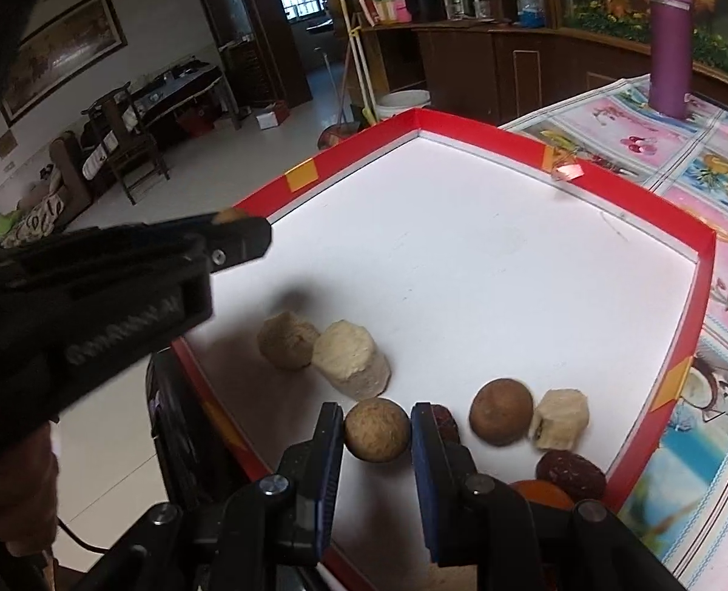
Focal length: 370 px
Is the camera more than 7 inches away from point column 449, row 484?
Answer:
no
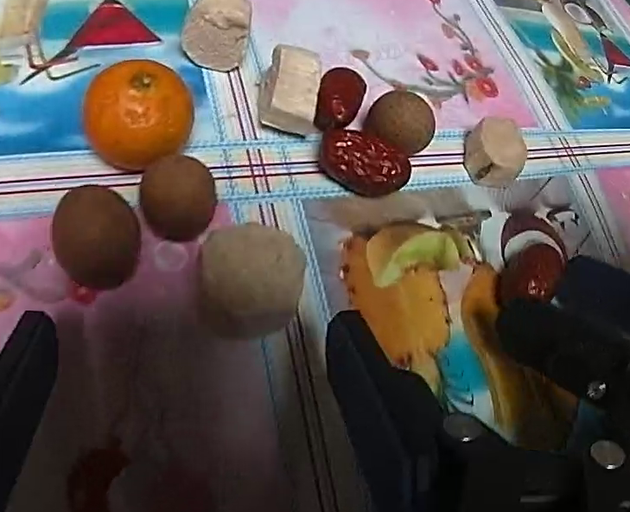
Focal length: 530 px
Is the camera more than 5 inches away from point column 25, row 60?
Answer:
yes
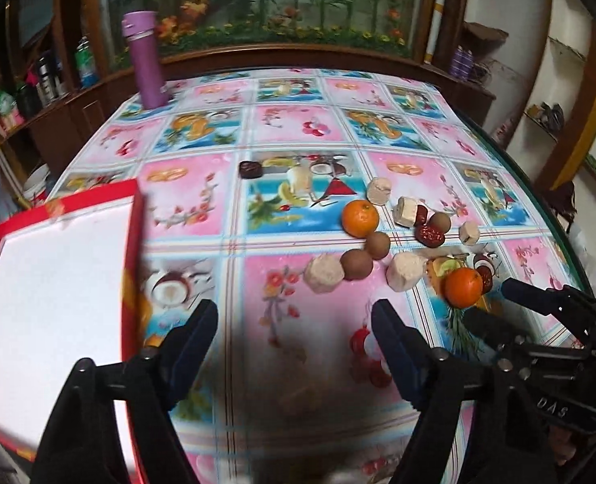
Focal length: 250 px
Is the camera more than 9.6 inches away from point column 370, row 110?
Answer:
yes
